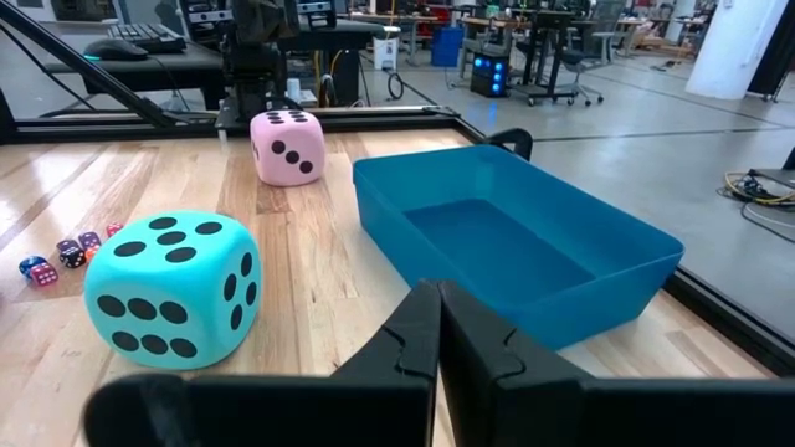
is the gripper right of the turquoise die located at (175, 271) Yes
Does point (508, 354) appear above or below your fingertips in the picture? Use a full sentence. Point (508, 354) appears below the fingertips in the picture.
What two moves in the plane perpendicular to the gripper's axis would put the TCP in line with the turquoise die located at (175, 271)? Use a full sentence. Aligning the claw with the turquoise die located at (175, 271) in the gripper's frame takes 5.4 inches left and 1.9 inches down.
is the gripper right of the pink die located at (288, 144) Yes
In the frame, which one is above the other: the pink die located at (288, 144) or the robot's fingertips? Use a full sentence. In the frame, the pink die located at (288, 144) is above the robot's fingertips.
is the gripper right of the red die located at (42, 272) Yes
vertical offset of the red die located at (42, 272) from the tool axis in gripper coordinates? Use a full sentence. The gripper's vertical error to the red die located at (42, 272), expressed in its own frame, is 3.8 inches down.
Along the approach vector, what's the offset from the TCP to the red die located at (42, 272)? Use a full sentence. The approach depth from the fingertips to the red die located at (42, 272) is about 7.7 inches.
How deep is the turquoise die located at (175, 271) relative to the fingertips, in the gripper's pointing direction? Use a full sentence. The forward distance from the fingertips along the gripper's axis to the turquoise die located at (175, 271) is 4.3 inches.
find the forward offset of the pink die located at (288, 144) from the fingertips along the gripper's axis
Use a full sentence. The forward offset of the pink die located at (288, 144) from the gripper's fingertips along the gripper's axis is 15.6 inches.
